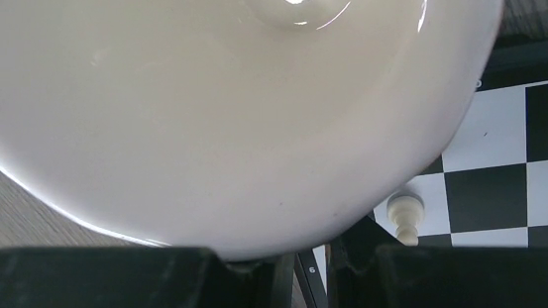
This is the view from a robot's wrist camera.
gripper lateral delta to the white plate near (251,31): 0.8 in to the left
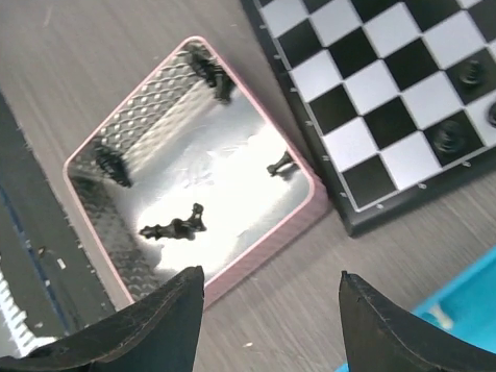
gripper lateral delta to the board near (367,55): 2.7 in to the right
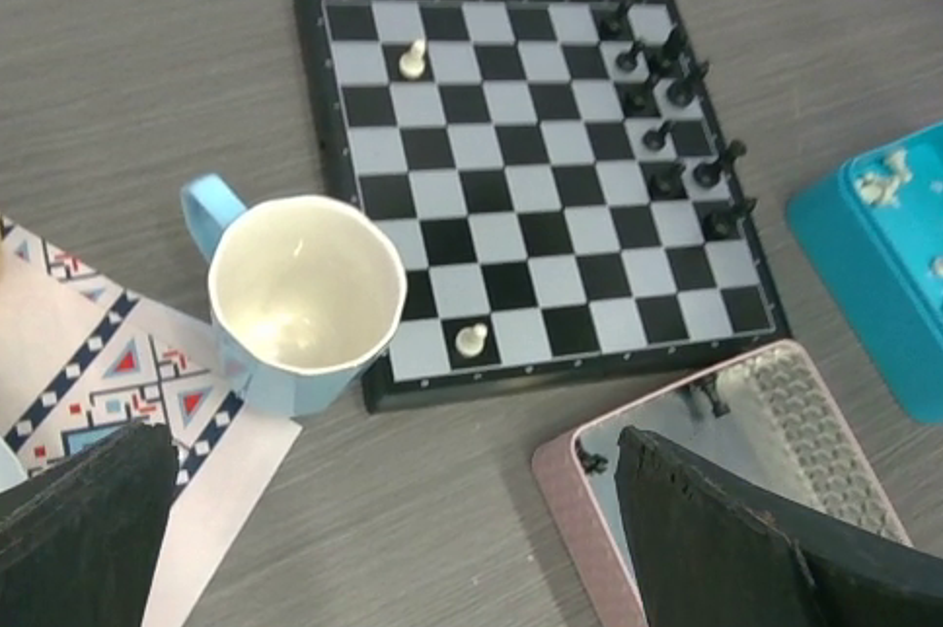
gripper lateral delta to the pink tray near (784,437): 9.5 in to the right
